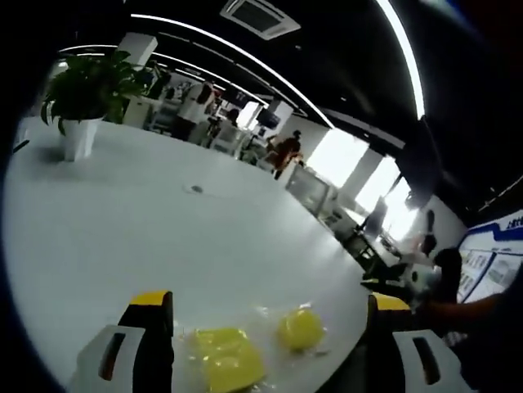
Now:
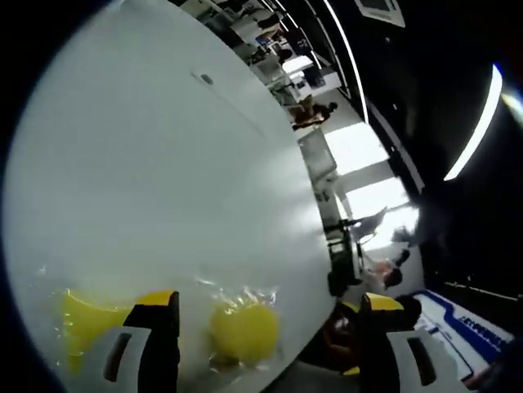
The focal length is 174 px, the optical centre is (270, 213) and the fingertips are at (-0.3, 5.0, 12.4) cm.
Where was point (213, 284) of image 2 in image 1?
[267, 308]
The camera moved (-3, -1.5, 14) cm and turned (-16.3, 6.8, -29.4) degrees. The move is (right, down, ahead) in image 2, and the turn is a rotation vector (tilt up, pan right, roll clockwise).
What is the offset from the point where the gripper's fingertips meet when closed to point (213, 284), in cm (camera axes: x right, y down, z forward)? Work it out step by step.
Same point in image 1: (267, 308)
Lens distortion: too large to triangulate
Depth by eye ~ 17.8 cm
Right of the camera ~ -6.5 cm
Down from the camera ~ 8.0 cm
Offset = (right, down, depth) - fingertips = (-6.5, 8.0, 17.8) - (-0.3, 5.0, 12.4) = (-6.2, 3.0, 5.4) cm
Would the fingertips close on that exact spot? no
